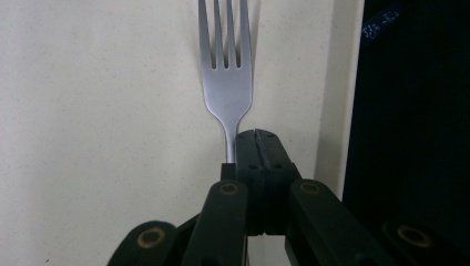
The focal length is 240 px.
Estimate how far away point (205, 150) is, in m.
0.118
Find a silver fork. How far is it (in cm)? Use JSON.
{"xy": [227, 80], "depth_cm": 11.7}
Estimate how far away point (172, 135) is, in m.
0.118
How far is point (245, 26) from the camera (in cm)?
11.6
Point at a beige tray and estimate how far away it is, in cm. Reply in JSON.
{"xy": [111, 136], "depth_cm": 11.7}
